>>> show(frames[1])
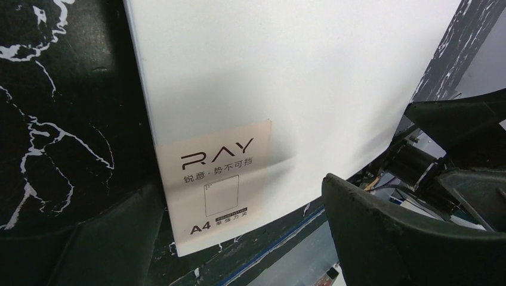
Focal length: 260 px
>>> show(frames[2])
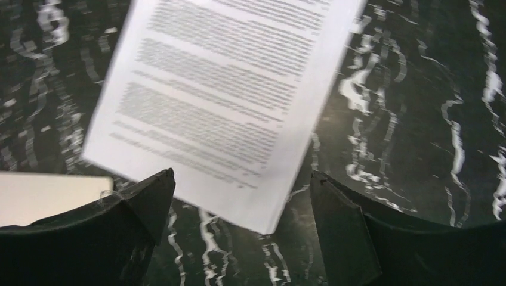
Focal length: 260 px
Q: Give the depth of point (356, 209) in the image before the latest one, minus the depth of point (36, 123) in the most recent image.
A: -173 mm
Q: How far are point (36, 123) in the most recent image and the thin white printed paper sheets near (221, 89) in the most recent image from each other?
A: about 204 mm
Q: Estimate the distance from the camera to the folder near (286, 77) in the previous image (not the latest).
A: about 133 mm
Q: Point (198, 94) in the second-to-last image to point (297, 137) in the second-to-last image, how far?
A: about 81 mm
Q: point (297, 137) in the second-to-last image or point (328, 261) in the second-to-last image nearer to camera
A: point (297, 137) in the second-to-last image
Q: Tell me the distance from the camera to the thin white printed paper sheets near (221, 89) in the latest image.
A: about 258 mm
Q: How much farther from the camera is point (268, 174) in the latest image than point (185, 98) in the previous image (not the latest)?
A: 152 mm
